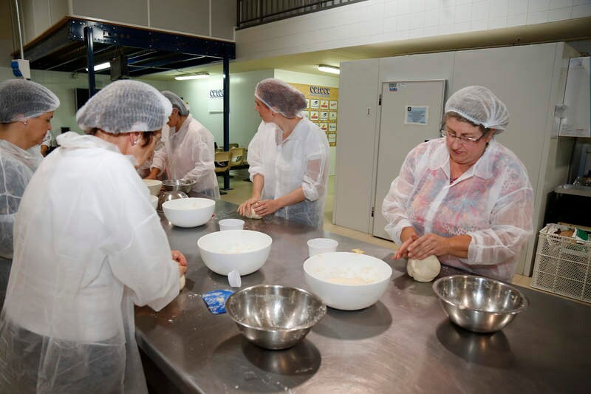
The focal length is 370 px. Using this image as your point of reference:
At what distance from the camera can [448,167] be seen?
167 cm

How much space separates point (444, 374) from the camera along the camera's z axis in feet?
3.05

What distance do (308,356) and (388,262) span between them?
0.75 m

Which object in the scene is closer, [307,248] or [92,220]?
[92,220]

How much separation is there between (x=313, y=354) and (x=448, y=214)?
967 millimetres

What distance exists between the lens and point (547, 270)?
3.26 metres

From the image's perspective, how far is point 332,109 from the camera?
883 cm

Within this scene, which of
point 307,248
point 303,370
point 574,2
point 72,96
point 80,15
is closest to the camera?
point 303,370

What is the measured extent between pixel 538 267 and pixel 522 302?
2.58 meters

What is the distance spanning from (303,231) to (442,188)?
0.77 m

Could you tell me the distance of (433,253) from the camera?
146 centimetres

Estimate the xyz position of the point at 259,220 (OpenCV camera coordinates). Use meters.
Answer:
(-0.22, 0.14, 2.25)

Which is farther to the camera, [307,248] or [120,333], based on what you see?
[307,248]

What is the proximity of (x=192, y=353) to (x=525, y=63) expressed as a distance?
3.79 metres

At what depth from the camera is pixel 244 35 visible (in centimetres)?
627

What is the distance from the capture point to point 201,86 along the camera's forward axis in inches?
377

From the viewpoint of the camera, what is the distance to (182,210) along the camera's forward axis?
1.98 metres

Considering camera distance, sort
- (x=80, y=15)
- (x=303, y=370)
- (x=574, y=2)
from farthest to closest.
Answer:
1. (x=80, y=15)
2. (x=574, y=2)
3. (x=303, y=370)

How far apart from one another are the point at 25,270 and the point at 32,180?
262 millimetres

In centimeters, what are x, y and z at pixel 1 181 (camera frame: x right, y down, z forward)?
(-133, -7, 168)

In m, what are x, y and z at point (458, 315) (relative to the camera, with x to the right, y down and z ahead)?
(0.48, 0.34, 1.08)

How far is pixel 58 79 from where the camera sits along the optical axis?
943 cm

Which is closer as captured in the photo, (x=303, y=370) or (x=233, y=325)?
(x=303, y=370)
